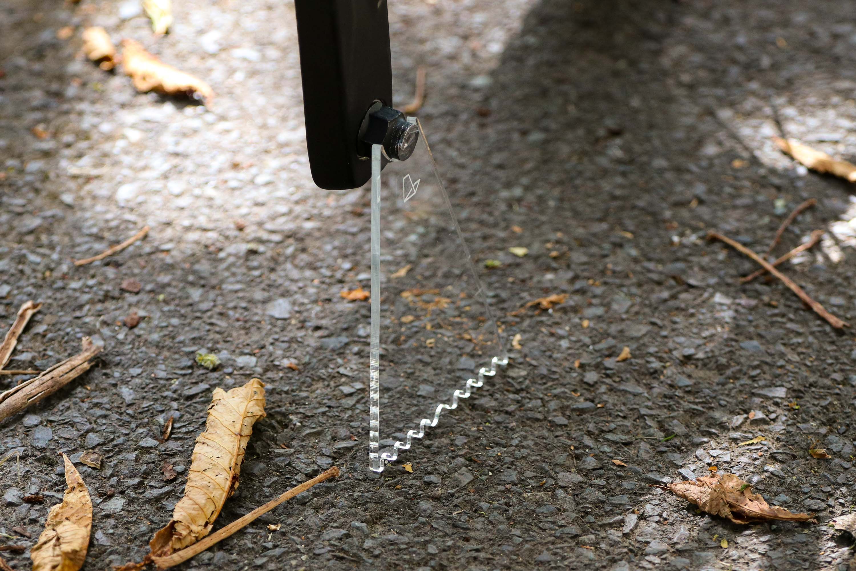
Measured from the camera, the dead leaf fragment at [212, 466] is 16.3 inches away.
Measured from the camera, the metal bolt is 16.1 inches away.
